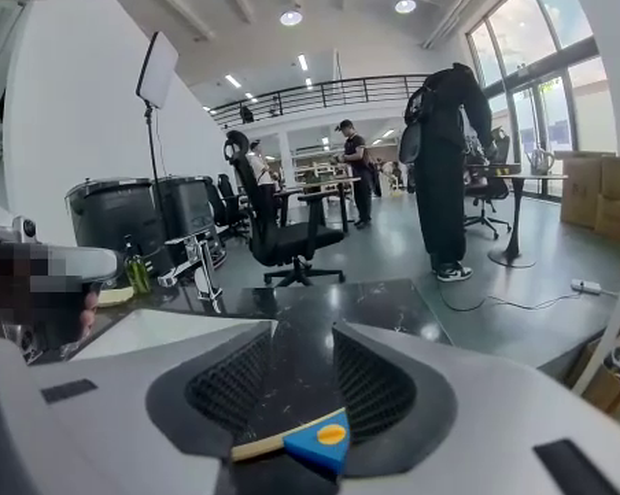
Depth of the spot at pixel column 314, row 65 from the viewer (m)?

5.00 m

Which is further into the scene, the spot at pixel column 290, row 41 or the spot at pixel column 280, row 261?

the spot at pixel column 290, row 41

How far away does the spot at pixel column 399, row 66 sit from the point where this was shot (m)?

4.45 m

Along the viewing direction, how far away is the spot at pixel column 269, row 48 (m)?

4.50 m

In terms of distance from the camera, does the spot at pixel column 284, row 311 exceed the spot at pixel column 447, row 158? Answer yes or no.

no

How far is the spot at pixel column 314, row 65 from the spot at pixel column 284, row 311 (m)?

7.33 m

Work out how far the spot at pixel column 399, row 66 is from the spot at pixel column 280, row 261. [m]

6.77 m

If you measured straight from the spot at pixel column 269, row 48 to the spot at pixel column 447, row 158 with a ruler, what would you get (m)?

6.70 m

